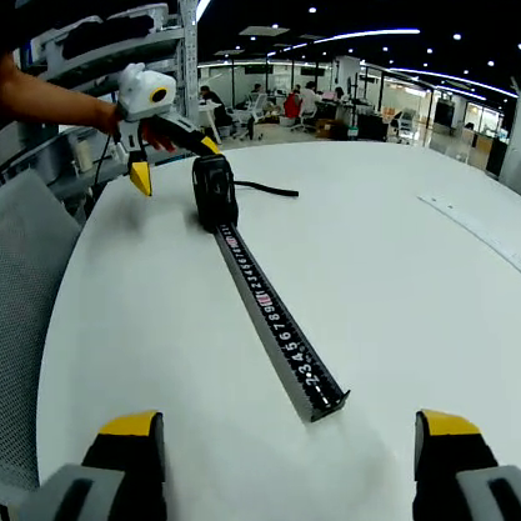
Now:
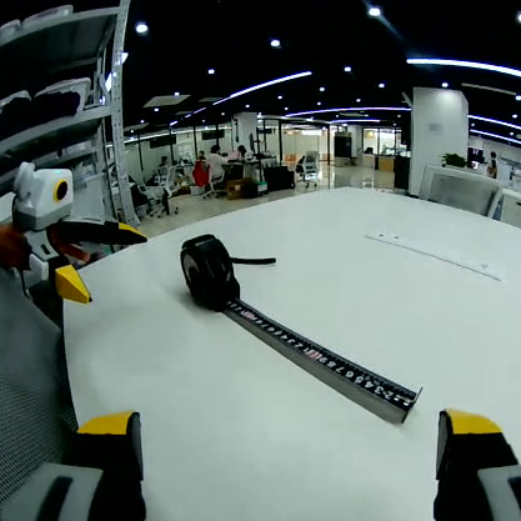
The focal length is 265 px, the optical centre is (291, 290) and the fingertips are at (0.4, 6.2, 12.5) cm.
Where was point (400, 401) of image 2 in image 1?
[320, 394]
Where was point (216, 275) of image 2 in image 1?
[210, 194]
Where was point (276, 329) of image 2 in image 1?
[247, 262]
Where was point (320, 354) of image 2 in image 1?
[271, 301]
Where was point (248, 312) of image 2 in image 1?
[233, 239]
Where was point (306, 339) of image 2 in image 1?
[267, 281]
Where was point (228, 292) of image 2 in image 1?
[227, 215]
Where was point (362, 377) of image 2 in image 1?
[297, 346]
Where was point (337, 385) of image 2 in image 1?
[269, 345]
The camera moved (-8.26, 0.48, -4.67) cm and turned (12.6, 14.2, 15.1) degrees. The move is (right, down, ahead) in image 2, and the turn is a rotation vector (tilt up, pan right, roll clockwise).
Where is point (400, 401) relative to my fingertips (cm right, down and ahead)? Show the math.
Match in image 1: (320, 394)
Lens distortion: too large to triangulate
Depth ≈ 18.1 cm
Right of the camera ≈ 8.5 cm
Down from the camera ≈ 8.6 cm
Offset = (right, down, depth) − fingertips = (8.5, 8.6, 18.1) − (0.4, 6.2, 12.5) = (8.1, 2.4, 5.6) cm
Would closing now pinch that exact spot? no
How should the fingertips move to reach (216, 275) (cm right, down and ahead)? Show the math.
Match in image 1: (210, 194)
Lens distortion: small
With the camera's turn undone = (210, 194) rotated by (-12.6, -14.2, -15.1) degrees = (120, 283)
Disparity in x = 120 − 216 = -96 px
Pixels from centre = 120 − 291 = -171 px
Depth = (focal length × move right − pixels from centre × move ahead) ÷ disparity = (265 × (-8.26) − (-171) × (-4.67)) ÷ (-96) = (-2188.9 − 798.57) ÷ (-96) = -2987.47 ÷ (-96) = 31.1 cm
Right of the camera ≈ -9.0 cm
Down from the camera ≈ -1.9 cm
Offset = (right, down, depth) − fingertips = (-9.0, -1.9, 31.1) − (0.4, 6.2, 12.5) = (-9.4, -8.1, 18.6) cm
Would closing now pinch that exact spot? no
